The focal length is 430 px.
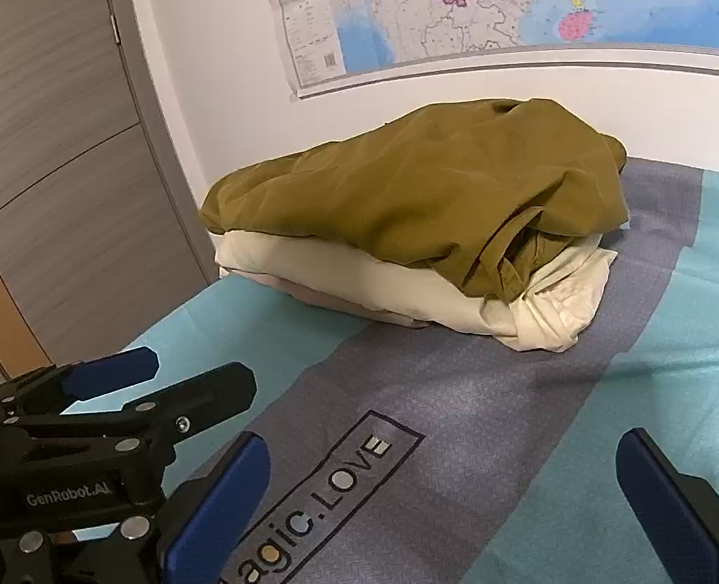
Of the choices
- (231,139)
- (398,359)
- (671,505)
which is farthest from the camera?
(231,139)

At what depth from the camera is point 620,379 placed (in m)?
0.202

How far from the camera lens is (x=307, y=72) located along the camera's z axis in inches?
26.43

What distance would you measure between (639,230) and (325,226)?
26.1cm

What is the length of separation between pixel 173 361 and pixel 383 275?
222mm

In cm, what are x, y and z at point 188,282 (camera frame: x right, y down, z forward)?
(-60.8, -3.8, 144.5)

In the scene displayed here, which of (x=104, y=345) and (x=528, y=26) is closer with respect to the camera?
(x=528, y=26)

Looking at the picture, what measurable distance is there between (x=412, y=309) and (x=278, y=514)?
0.144 m

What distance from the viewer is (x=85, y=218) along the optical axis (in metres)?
1.148

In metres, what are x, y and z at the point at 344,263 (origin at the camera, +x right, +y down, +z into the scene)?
(-0.010, -0.019, 0.293)

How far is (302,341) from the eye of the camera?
0.329 metres

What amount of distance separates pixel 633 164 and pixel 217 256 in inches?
17.85

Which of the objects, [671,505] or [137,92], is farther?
[137,92]

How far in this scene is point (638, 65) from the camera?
0.943 feet

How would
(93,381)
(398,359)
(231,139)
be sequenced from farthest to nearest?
(231,139)
(398,359)
(93,381)

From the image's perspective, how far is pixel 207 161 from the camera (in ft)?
4.238

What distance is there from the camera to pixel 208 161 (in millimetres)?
1281

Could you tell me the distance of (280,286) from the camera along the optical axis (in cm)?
39.0

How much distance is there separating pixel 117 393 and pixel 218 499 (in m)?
0.314

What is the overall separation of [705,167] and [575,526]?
0.331 metres

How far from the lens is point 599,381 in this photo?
20.7 centimetres

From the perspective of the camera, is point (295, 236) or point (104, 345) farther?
point (104, 345)

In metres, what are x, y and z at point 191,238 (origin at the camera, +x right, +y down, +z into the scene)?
(-0.593, -0.189, 1.432)
